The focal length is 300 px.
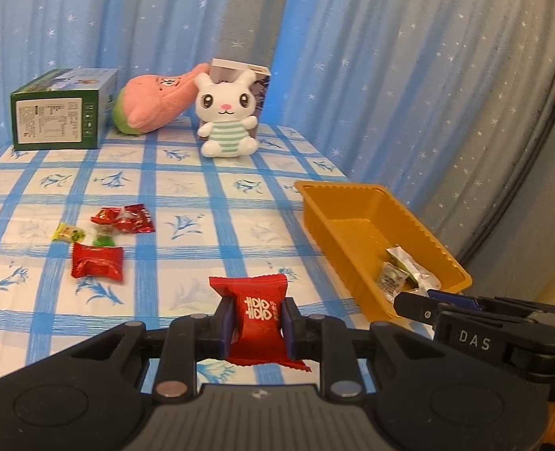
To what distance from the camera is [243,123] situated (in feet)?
1.961

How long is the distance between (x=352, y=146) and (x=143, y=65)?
0.733 meters

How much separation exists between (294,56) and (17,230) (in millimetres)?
851

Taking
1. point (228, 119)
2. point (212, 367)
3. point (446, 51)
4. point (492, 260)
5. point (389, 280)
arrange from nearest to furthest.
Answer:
point (212, 367) → point (389, 280) → point (228, 119) → point (446, 51) → point (492, 260)

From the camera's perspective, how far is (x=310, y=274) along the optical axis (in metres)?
0.425

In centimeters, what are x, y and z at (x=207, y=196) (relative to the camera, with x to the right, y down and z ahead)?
(-11.9, -4.9, 49.8)

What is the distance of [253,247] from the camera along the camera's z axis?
438mm

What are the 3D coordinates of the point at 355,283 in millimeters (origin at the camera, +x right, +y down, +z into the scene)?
(105, 76, 384)

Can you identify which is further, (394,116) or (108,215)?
(394,116)

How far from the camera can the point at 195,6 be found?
0.690 m

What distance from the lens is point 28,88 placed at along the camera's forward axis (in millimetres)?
408

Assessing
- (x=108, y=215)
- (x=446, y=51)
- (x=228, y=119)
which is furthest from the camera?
(x=446, y=51)

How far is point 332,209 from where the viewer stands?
542mm

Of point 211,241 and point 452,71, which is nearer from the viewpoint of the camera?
point 211,241

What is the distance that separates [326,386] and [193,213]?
0.424 metres

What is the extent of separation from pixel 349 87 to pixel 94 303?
0.895 m

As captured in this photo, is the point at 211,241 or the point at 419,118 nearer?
the point at 211,241

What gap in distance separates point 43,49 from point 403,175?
4.604 ft

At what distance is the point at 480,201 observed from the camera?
1.126 meters

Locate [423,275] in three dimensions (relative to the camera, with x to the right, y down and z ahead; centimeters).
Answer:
(24.6, 8.2, 45.6)

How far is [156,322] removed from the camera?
0.964 feet

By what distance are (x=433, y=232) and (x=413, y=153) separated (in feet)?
1.455

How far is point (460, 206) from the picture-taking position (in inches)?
46.38
